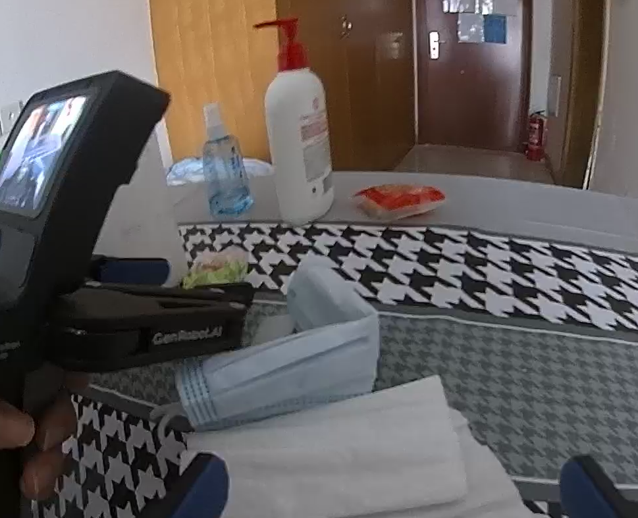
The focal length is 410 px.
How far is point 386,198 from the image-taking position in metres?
0.369

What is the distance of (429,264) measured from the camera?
295 mm

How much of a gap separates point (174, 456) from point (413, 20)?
12.701 feet

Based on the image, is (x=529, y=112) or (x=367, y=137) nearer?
(x=367, y=137)

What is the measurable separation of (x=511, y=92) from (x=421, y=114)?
0.870 m

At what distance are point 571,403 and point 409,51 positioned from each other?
11.968 ft

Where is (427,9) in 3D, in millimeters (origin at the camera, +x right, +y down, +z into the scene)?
(828, -2319, 3069)

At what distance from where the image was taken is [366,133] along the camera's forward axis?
234.2 centimetres

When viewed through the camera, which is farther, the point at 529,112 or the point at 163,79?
the point at 529,112

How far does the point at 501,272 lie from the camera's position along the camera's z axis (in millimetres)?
273

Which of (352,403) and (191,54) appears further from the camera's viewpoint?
(191,54)

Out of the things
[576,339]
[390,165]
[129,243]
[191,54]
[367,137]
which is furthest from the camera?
[390,165]

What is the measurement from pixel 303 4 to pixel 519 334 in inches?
64.14

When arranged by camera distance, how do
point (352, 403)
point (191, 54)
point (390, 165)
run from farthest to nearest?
point (390, 165), point (191, 54), point (352, 403)

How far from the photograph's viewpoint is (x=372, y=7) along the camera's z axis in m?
2.156

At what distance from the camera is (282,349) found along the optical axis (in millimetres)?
158

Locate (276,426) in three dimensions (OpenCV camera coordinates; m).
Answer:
(-0.019, 0.068, 0.157)

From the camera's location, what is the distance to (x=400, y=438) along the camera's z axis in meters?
0.148

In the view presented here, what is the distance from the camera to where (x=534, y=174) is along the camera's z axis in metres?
2.803

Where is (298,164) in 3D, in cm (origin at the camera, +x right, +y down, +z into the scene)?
(-2.0, -8.6, 36.1)

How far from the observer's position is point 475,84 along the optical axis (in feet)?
10.666

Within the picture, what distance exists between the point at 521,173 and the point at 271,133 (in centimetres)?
299.9

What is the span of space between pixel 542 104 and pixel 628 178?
2359 mm
